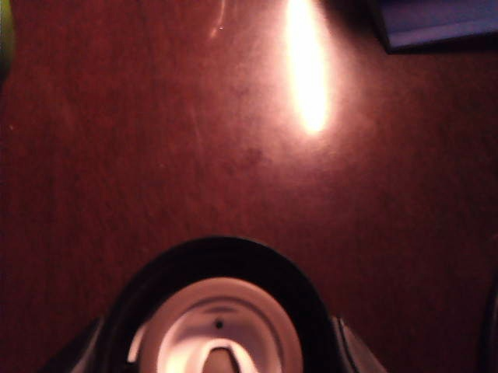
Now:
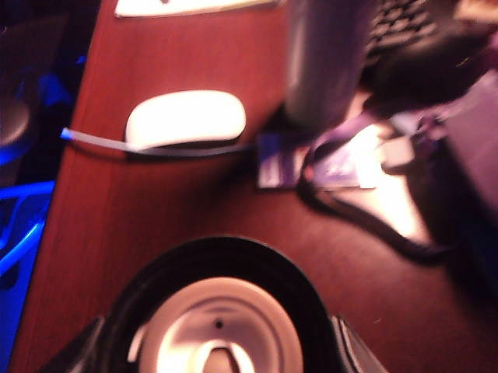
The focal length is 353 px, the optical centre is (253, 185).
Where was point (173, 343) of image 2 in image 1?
moved
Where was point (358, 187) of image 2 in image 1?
out of view
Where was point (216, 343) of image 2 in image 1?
moved
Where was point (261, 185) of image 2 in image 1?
out of view
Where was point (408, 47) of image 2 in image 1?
out of view
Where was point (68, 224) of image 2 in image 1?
out of view
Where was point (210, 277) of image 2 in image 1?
moved
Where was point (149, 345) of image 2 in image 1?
moved
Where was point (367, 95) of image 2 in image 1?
out of view
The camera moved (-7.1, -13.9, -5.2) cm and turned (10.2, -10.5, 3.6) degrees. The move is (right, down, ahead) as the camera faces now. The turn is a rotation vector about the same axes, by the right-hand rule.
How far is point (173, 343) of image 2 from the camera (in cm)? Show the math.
Match in image 1: it moved, so can't triangulate
Depth by eye ≈ 8.7 cm
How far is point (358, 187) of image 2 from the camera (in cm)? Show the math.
Match in image 1: out of view, so can't triangulate
Depth by eye ≈ 30.4 cm
